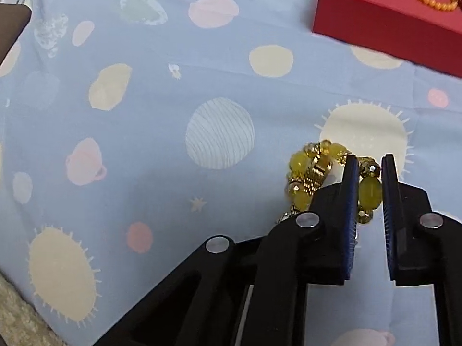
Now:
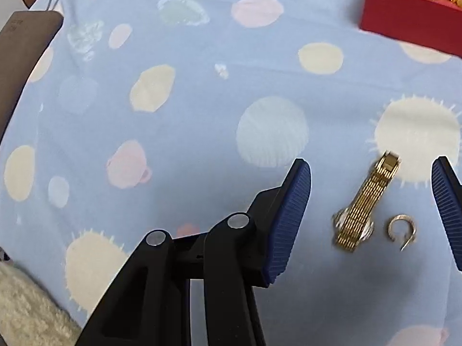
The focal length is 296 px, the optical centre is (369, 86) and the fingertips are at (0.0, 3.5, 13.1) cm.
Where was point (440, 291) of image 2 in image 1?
[384, 295]
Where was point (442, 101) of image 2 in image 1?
[389, 107]
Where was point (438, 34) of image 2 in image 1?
[392, 39]
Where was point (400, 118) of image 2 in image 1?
[346, 123]
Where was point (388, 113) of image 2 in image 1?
[334, 118]
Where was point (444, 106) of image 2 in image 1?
[391, 112]
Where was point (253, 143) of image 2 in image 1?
[201, 145]
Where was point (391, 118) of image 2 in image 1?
[337, 123]
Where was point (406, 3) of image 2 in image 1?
[359, 8]
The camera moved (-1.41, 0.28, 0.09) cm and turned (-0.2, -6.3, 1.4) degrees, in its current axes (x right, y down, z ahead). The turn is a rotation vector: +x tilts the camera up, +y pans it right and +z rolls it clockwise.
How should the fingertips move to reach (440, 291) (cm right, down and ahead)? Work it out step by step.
In image 1: (384, 295)
Lens distortion: too large to triangulate
Estimated depth ≈ 13.8 cm
Right of the camera ≈ 4.1 cm
Down from the camera ≈ 11.9 cm
From the fingertips = (right, down, depth) - fingertips = (4.1, 11.9, 13.8) - (0.0, 3.5, 13.1) = (4.1, 8.4, 0.7) cm
Between the fingers? no
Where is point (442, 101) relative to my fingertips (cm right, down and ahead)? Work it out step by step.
In image 1: (389, 107)
Lens distortion: too large to triangulate
Estimated depth ≈ 20.4 cm
Right of the camera ≈ 5.2 cm
Down from the camera ≈ 1.0 cm
From the fingertips = (right, down, depth) - fingertips = (5.2, 1.0, 20.4) - (0.0, 3.5, 13.1) = (5.2, -2.5, 7.3) cm
Between the fingers? no
